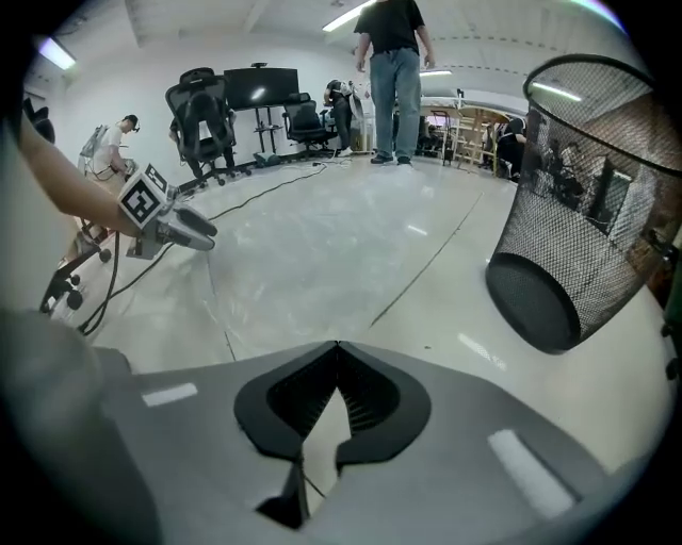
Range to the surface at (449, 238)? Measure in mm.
287 millimeters
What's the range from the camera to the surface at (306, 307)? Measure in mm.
187 millimeters
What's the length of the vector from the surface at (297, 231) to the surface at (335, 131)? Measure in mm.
3530 millimeters
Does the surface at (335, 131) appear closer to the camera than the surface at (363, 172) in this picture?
nope
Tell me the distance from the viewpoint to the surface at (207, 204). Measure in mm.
662 millimeters
